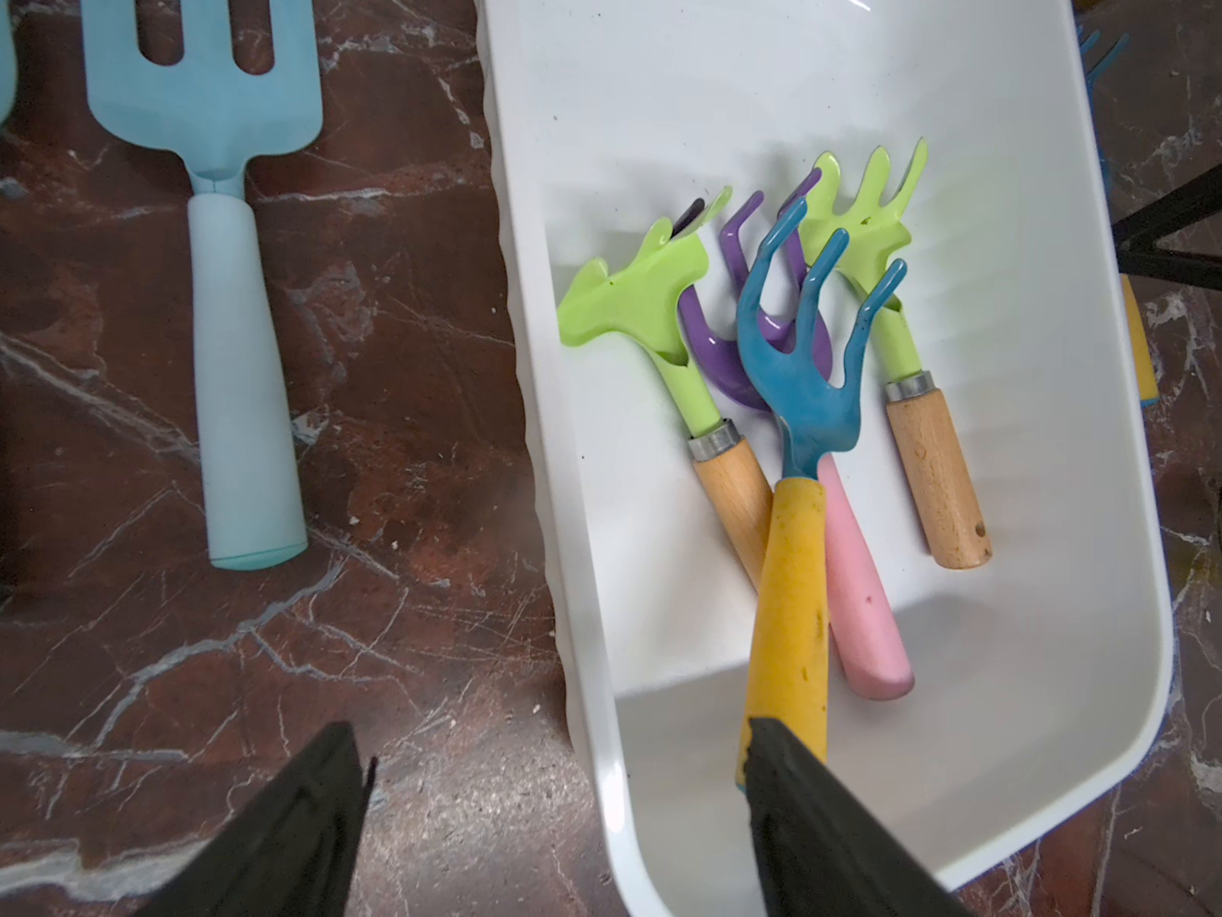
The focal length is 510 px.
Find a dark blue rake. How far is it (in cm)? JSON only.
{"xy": [795, 571], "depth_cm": 17.8}
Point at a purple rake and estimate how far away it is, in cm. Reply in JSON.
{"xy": [861, 603], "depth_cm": 21.3}
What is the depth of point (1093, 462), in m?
0.213
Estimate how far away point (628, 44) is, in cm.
21.9
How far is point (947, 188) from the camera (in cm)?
25.0
